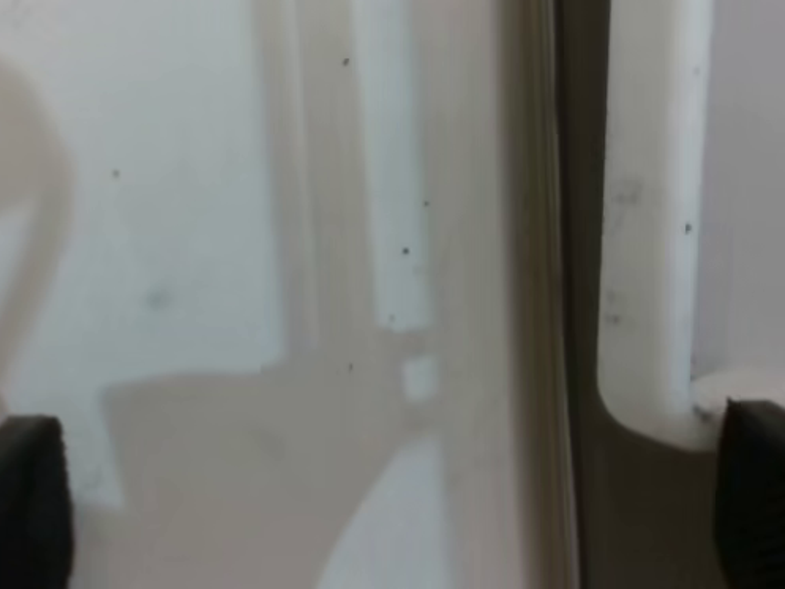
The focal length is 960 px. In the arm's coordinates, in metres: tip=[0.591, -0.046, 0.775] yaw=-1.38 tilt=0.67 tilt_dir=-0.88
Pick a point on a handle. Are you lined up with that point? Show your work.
Handle: at (654, 147)
Spot straight below the gripper: (219, 374)
Error right in the image ≈ 0.027 m
Error up in the image ≈ 0.038 m
Image right, in the arm's axes = (cos(yaw), sin(yaw)) = (cos(-1.38), sin(-1.38)) = (0.190, -0.982)
Image up, in the arm's axes = (-sin(yaw), cos(yaw)) = (0.982, 0.190)
Move = error right · image right + error up · image up = 0.027 · (0.190, -0.982) + 0.038 · (0.982, 0.190) = (0.042, -0.019) m
Goal = tip + move = (0.591, -0.046) + (0.042, -0.019) = (0.633, -0.065) m
Length of the move = √(0.042² + (-0.019)²) = 0.046 m
Lined up (within 0.02 m)? 0.046 ≥ 0.02, so no
